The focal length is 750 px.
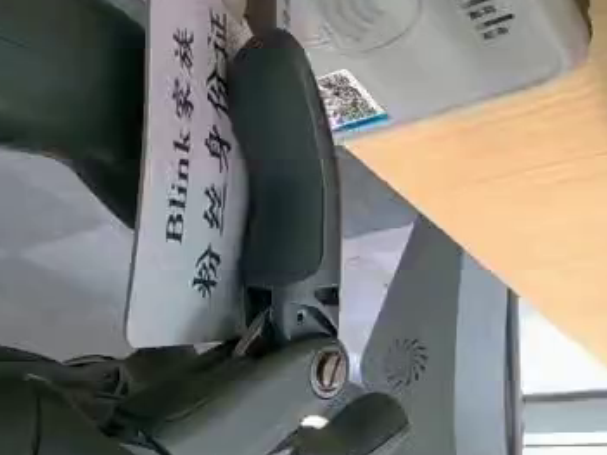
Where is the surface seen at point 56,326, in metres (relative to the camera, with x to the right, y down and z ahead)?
(-1.063, 0.423, 3.174)

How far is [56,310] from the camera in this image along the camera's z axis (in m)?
2.99

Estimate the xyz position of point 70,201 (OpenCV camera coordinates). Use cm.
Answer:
(-66.0, -7.3, 208.7)

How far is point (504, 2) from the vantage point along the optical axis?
168 mm

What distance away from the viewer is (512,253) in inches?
13.86

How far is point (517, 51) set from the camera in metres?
0.18

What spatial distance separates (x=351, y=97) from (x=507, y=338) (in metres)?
1.43

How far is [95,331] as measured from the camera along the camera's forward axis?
10.432 ft

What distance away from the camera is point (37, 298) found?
286.6 cm

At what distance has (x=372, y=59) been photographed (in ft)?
0.62

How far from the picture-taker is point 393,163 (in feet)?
0.96

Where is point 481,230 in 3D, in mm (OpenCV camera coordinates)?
(79, 2, 336)

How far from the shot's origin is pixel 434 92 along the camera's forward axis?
0.653 ft
